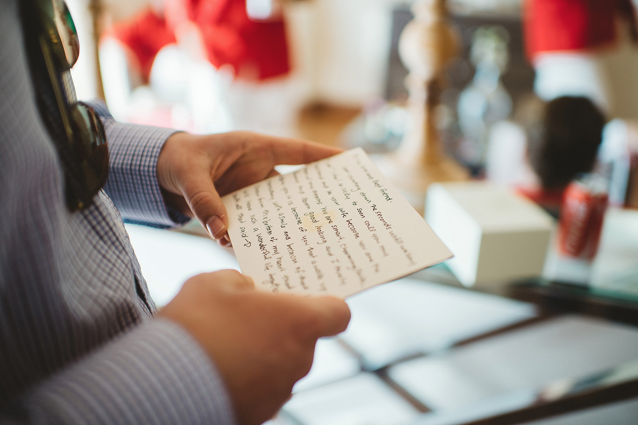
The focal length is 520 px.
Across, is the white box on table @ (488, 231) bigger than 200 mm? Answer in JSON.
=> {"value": false}
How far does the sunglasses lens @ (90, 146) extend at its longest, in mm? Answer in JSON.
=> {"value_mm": 61}
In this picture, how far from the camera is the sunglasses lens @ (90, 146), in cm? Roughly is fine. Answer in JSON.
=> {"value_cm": 32}
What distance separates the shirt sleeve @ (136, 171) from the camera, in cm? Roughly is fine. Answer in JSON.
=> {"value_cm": 41}
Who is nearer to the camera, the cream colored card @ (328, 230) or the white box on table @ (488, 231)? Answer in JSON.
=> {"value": "cream colored card"}
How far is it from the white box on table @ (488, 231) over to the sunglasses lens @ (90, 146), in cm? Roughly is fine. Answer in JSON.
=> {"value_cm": 40}
